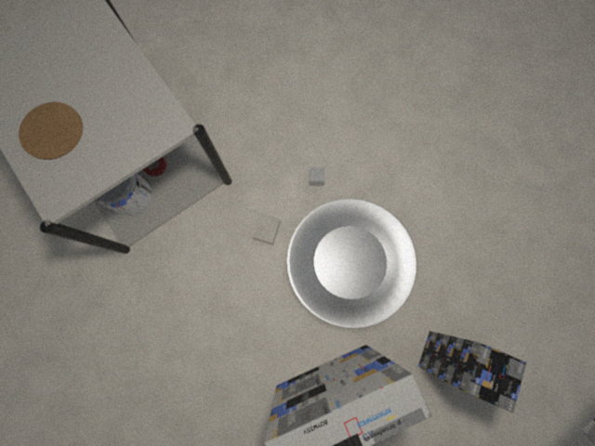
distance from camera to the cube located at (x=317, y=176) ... 75.2 cm
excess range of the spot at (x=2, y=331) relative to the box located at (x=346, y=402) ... 28.1 cm
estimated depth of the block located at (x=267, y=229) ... 72.7 cm
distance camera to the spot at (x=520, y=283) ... 73.9 cm
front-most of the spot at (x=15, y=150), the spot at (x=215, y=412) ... the spot at (x=15, y=150)
